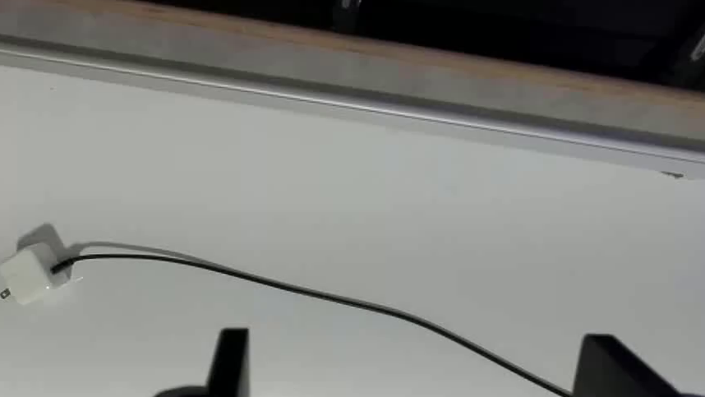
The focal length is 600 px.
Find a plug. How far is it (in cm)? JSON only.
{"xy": [30, 279], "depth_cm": 54.6}
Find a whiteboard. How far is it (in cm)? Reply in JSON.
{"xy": [538, 248], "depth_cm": 47.0}
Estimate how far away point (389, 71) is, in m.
0.47
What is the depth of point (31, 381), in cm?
60.8
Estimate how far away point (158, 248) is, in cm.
54.1
